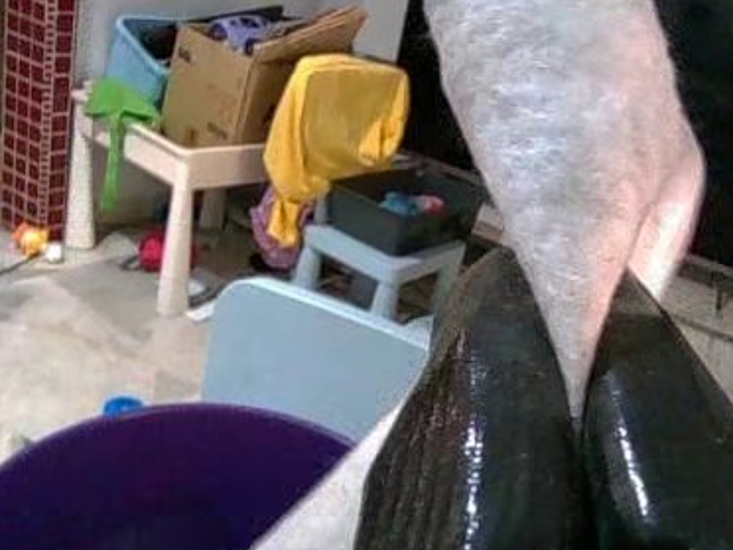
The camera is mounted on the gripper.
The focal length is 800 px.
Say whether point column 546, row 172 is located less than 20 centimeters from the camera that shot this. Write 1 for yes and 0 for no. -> 1
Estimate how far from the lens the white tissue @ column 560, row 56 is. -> About 7.5 centimeters.
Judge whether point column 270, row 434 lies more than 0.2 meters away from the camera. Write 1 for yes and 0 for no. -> 1
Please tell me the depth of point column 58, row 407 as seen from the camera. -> Somewhere near 152.4 centimeters.
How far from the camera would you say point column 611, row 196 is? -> Approximately 7.1 centimeters.
